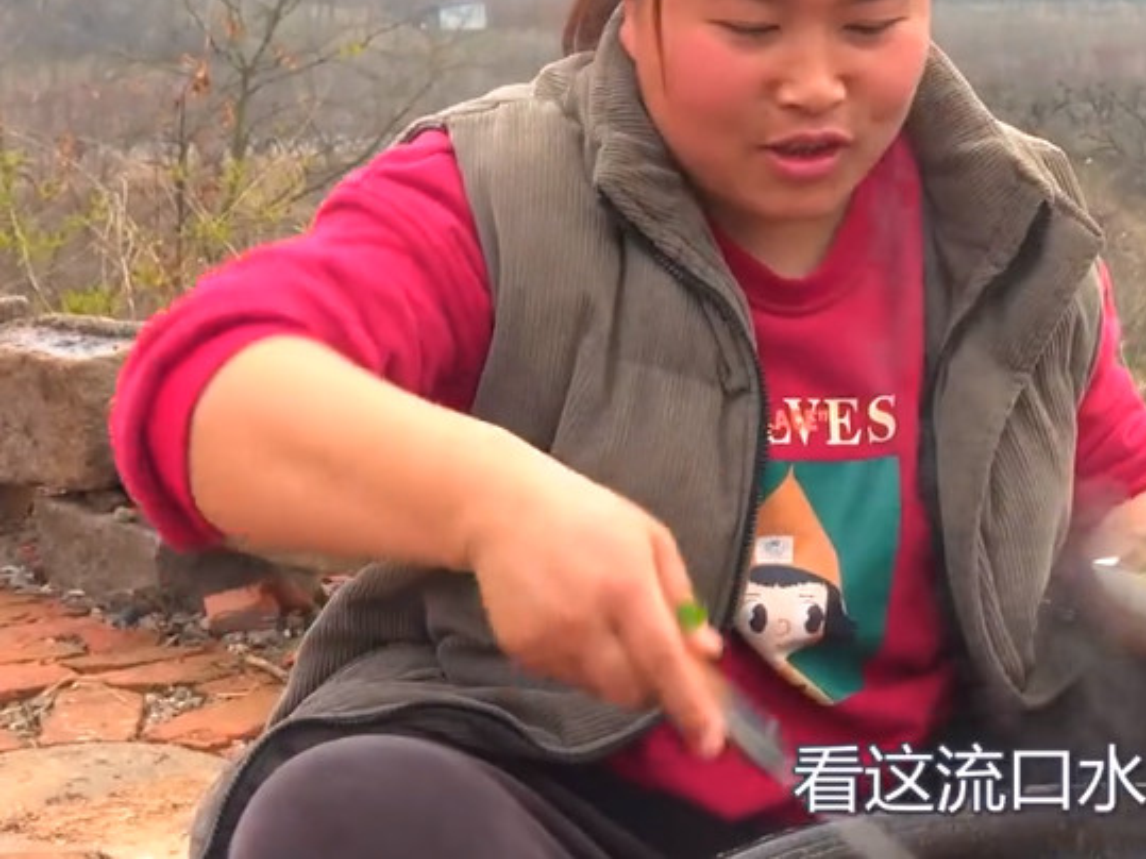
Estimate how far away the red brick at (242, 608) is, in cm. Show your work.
Edge pixels: (203, 618), (281, 605)
Actual size ≈ 14.8 cm
Apparent size = √((281 − 203)² + (618 − 605)²) = 79 px
Focal length ≈ 1840 px
Distance = focal length × actual size / apparent size = 1840 × 14.8 / 79 = 344.7 cm
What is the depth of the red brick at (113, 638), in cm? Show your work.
Edge pixels: (79, 638), (158, 638)
Actual size ≈ 14.6 cm
Apparent size = 158 − 79 = 79 px
Distance = focal length × actual size / apparent size = 1840 × 14.6 / 79 = 340.1 cm
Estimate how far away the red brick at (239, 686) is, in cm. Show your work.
Edge pixels: (200, 693), (277, 677)
Actual size ≈ 13.7 cm
Apparent size = √((277 − 200)² + (693 − 677)²) = 79 px
Distance = focal length × actual size / apparent size = 1840 × 13.7 / 79 = 319.1 cm
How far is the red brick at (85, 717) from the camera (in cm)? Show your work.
Edge pixels: (42, 718), (144, 713)
Actual size ≈ 17.0 cm
Apparent size = √((144 − 42)² + (718 − 713)²) = 102 px
Distance = focal length × actual size / apparent size = 1840 × 17.0 / 102 = 306.7 cm
